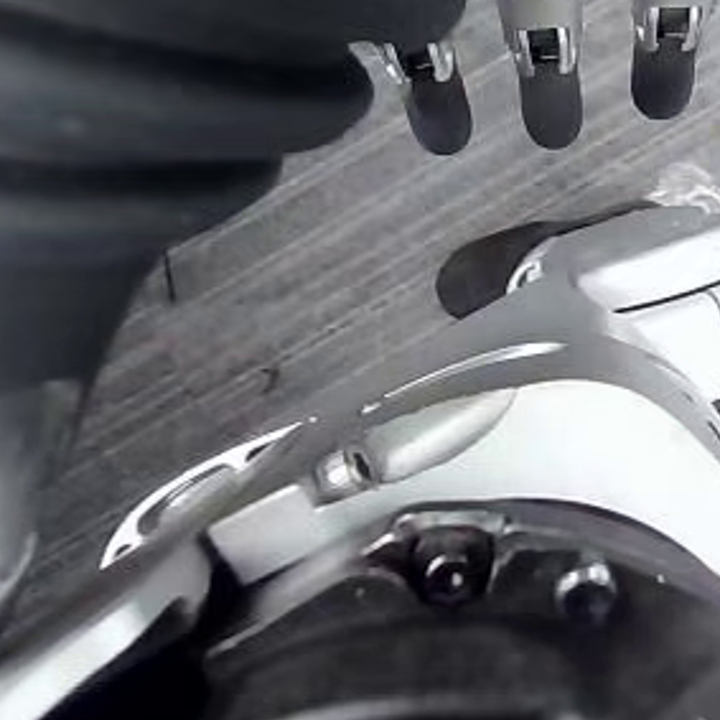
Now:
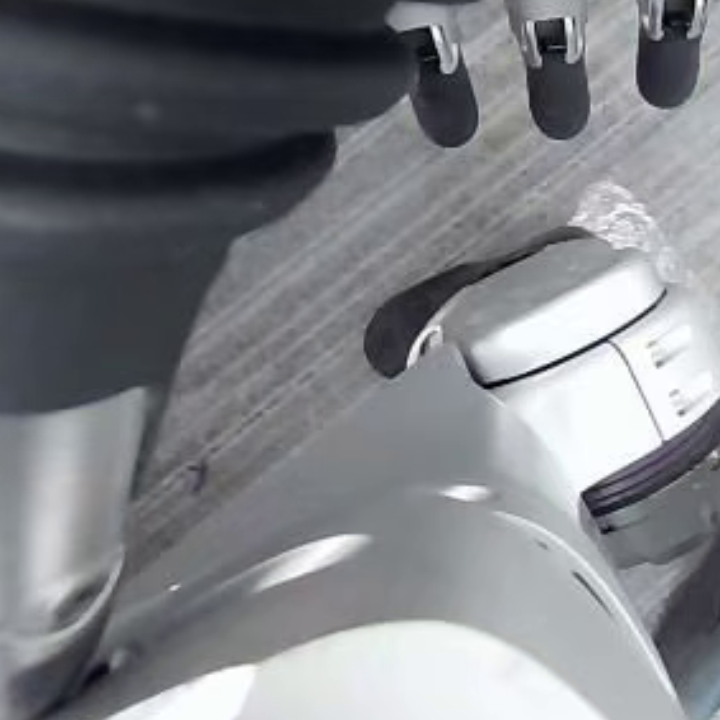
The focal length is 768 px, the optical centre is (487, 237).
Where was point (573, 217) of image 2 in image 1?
[652, 191]
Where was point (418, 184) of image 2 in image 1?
[506, 139]
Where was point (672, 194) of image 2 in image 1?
out of view
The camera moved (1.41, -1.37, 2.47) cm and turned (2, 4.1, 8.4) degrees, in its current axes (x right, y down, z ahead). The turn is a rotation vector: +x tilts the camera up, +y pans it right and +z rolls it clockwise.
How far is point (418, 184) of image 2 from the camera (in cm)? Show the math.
Same point in image 1: (506, 139)
Lens distortion: small
Without the rotation = (506, 139) rotated by (-2, -4.1, -8.4) degrees = (439, 168)
Disparity in x = 439 - 418 = 21 px
Pixels from centre = 439 - 487 = -48 px
Depth = (focal length * move right - pixels from centre * move ahead) / disparity = (768 * 1.41 - (-48) * 2.47) / 21 = (1082.88 - (-118.56)) / 21 = 1201.44 / 21 = 57.2 cm
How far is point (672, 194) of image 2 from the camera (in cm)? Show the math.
Same point in image 1: out of view, so can't triangulate
Depth ≈ 56.6 cm
